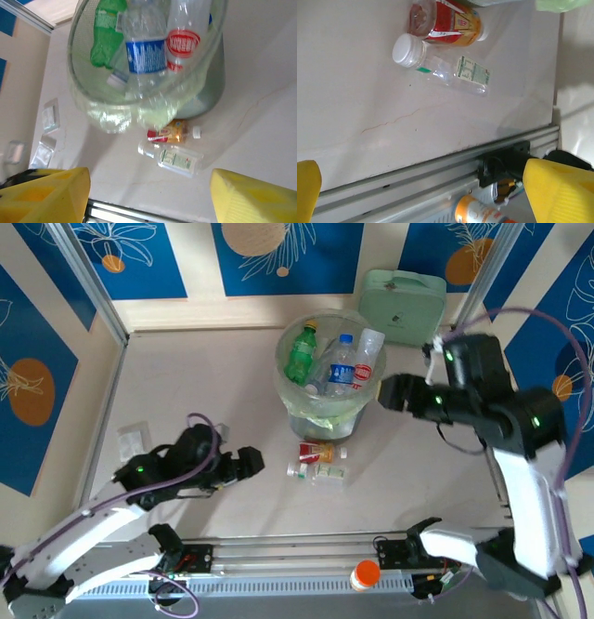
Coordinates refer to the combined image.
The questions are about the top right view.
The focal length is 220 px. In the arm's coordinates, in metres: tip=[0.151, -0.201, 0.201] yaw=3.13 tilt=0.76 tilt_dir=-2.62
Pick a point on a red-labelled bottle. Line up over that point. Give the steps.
Red-labelled bottle: at (445, 17)
Spot straight below the gripper: (313, 111)
Error right in the picture ~ 0.143 m
Error up in the picture ~ 0.107 m
Picture right, in the arm's axes = (cos(yaw), sin(yaw)) = (cos(3.13), sin(3.13)) = (-1.000, 0.012)
Picture up, in the arm's axes = (-sin(yaw), cos(yaw)) = (-0.012, -1.000)
Move = error right * picture right + error up * picture up = 0.143 * (-1.000, 0.012) + 0.107 * (-0.012, -1.000) = (-0.144, -0.105) m
Target = tip + move = (0.151, -0.201) + (-0.144, -0.105) = (0.007, -0.306) m
Length of the move = sqrt((-0.144)**2 + (-0.105)**2) = 0.178 m
Lined up already (within 0.02 m)? 0.178 >= 0.02, so no
